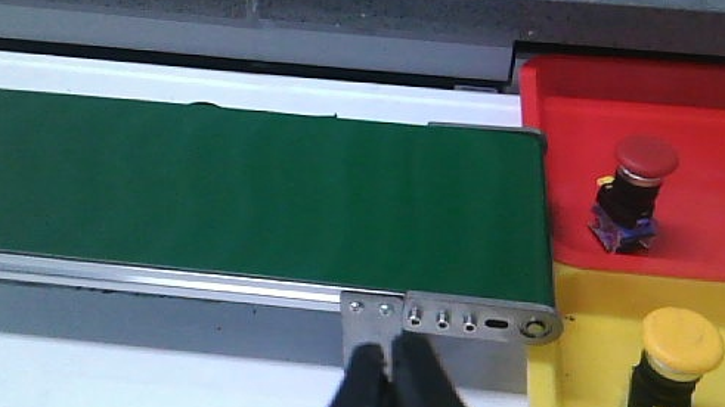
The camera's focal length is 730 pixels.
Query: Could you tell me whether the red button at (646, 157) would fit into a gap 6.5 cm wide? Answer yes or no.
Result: Yes
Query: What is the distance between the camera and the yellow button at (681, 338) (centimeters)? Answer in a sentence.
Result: The yellow button at (681, 338) is at a depth of 34.5 cm.
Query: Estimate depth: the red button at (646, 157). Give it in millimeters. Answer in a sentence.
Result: The z-distance from the camera to the red button at (646, 157) is 446 mm.
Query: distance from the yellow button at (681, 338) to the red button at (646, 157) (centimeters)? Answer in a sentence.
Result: The distance of the yellow button at (681, 338) from the red button at (646, 157) is about 13.8 cm.
